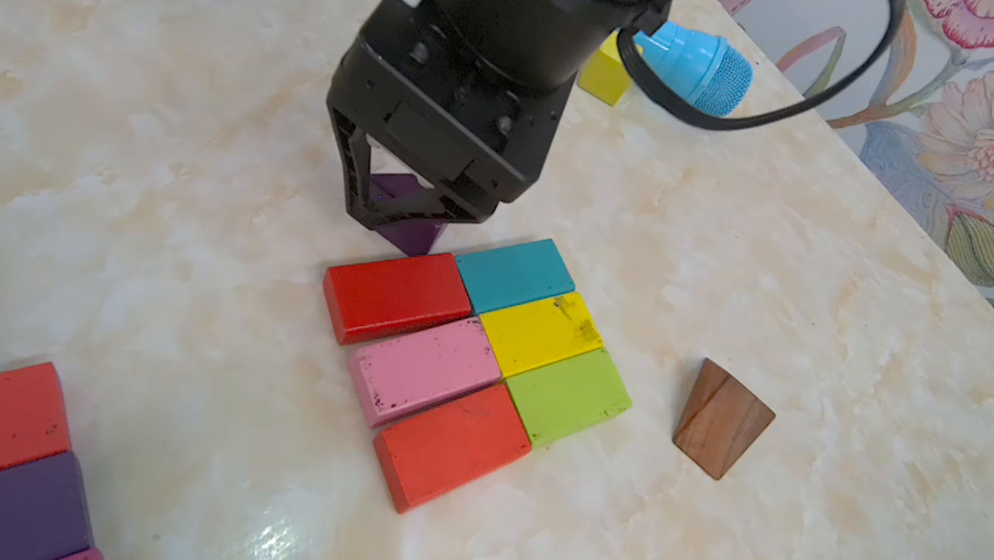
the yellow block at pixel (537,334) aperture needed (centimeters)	2.8
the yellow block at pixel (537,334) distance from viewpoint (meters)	0.274
